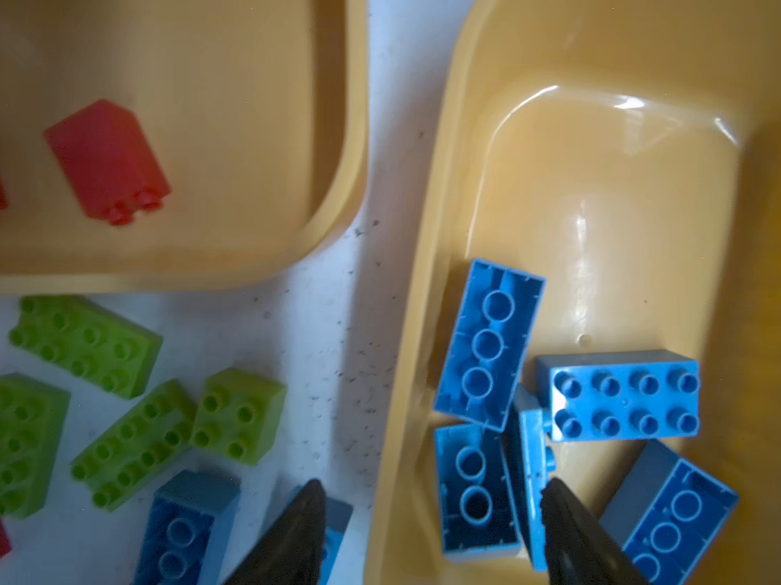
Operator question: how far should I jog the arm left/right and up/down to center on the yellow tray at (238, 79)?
left: 9.0cm / up: 10.1cm
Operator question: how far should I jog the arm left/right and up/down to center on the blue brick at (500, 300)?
right: 3.0cm / up: 2.1cm
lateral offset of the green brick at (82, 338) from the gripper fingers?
left: 16.5cm
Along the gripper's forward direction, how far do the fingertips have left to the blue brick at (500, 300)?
around 6.8cm
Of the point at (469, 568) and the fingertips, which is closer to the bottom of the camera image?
the point at (469, 568)
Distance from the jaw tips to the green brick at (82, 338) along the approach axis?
around 7.9cm
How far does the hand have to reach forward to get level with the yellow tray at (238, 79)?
around 12.9cm
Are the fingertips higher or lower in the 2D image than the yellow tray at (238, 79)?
lower
